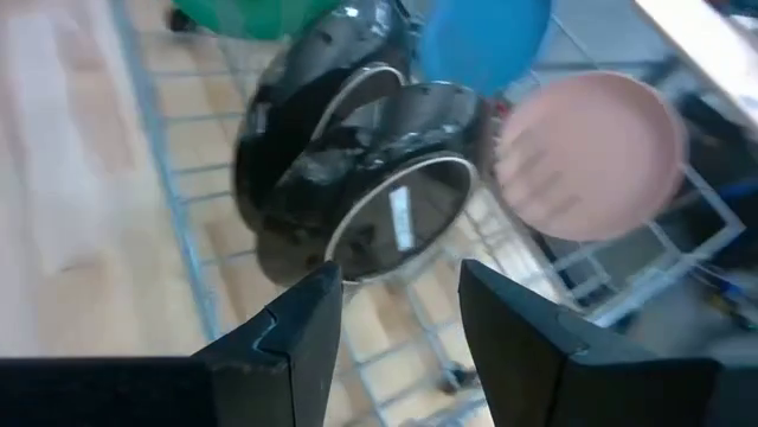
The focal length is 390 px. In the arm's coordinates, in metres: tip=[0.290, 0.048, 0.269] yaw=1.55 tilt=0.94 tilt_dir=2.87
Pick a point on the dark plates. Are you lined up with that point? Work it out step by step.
Dark plates: pixel (357, 178)
Going straight down, the gripper lands at: (286, 387)
Error right in the image ≈ 0.006 m
Error up in the image ≈ 0.096 m
Image right, in the arm's axes = (cos(yaw), sin(yaw)) = (cos(1.55), sin(1.55)) = (0.021, 1.000)
Image up, in the arm's axes = (-sin(yaw), cos(yaw)) = (-1.000, 0.021)
Move = error right × image right + error up × image up = 0.006 × (0.021, 1.000) + 0.096 × (-1.000, 0.021) = (-0.096, 0.008) m
Goal = tip + move = (0.290, 0.048) + (-0.096, 0.008) = (0.194, 0.056) m
Length of the move = √((-0.096)² + 0.008²) = 0.096 m
Lined up (within 0.02 m)? 0.096 ≥ 0.02, so no
